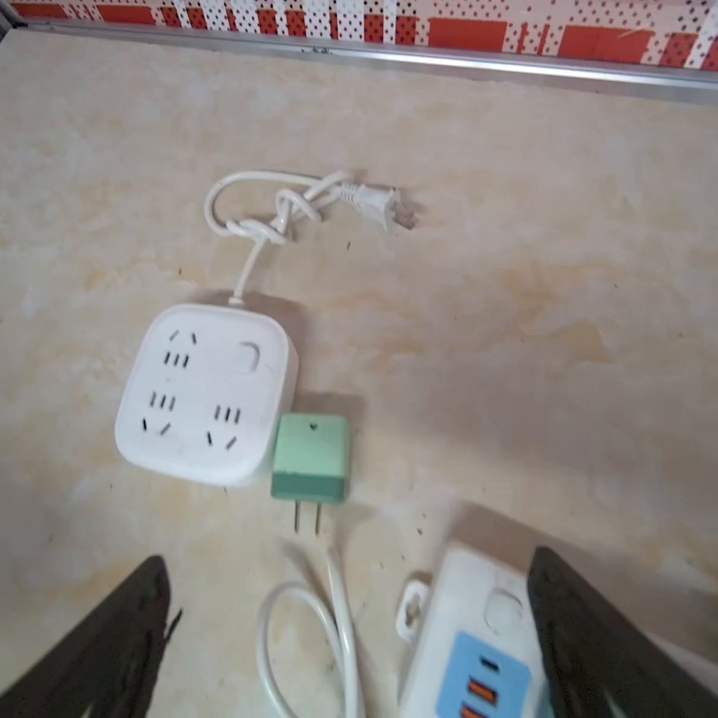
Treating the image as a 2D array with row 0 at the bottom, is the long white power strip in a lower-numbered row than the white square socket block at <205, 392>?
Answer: yes
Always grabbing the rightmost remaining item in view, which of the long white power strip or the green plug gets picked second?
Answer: the green plug
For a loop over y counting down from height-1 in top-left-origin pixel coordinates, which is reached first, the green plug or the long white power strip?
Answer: the long white power strip
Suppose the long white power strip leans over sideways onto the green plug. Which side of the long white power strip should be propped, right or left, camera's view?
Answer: left
